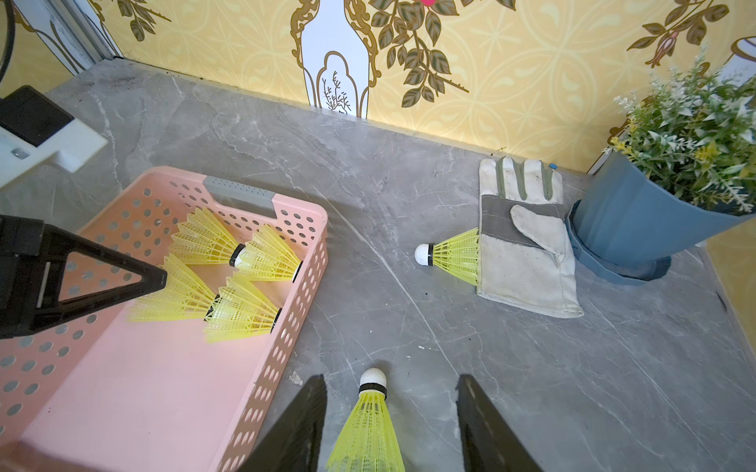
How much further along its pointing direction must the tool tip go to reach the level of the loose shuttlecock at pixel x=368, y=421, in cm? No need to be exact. approx. 7 centimetres
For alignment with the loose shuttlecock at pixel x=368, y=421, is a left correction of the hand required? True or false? true
